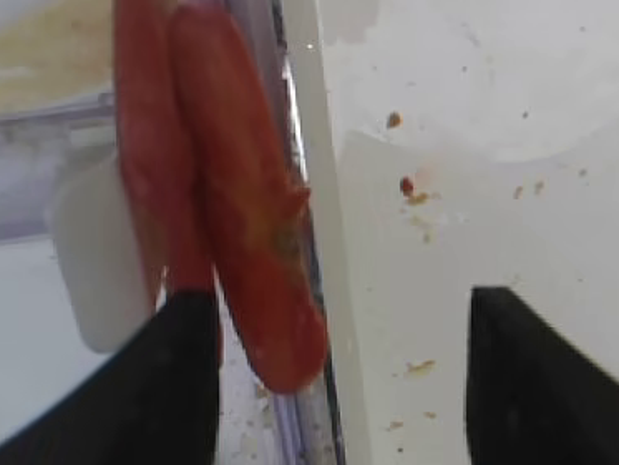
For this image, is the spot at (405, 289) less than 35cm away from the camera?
yes
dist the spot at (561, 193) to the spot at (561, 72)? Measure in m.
0.036m
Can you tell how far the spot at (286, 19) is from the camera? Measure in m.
0.198m
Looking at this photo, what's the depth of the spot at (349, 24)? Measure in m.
0.200m
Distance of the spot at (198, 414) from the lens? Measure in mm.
108mm
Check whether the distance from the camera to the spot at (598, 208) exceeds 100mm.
yes
